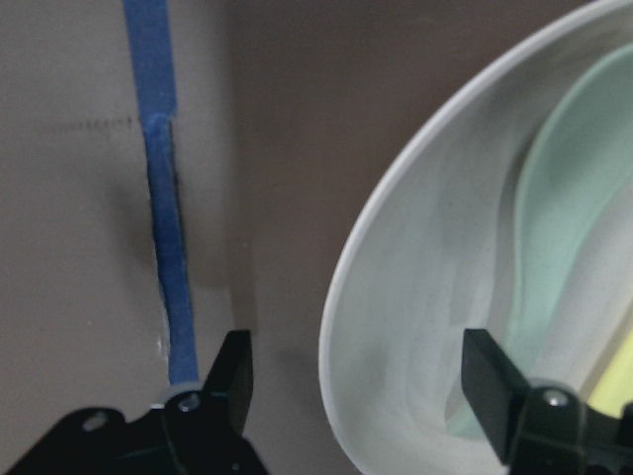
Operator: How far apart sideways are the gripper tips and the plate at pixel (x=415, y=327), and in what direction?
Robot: Approximately 0.022m to the right.
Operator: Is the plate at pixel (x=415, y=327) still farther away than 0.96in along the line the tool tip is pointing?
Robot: No
